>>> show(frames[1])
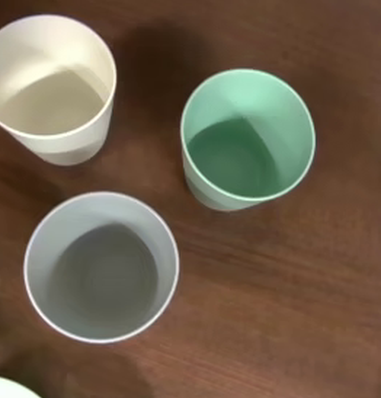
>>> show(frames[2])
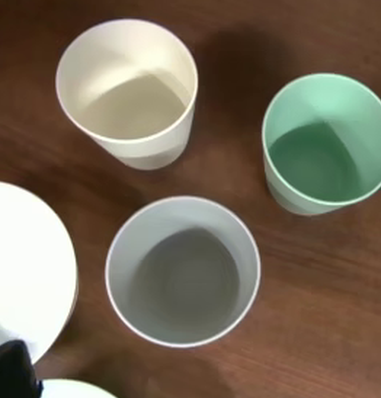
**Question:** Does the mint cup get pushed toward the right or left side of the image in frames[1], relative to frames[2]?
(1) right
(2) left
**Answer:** (2) left

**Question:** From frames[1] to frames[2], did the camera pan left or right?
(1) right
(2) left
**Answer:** (2) left

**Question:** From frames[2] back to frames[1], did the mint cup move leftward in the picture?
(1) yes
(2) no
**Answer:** (1) yes

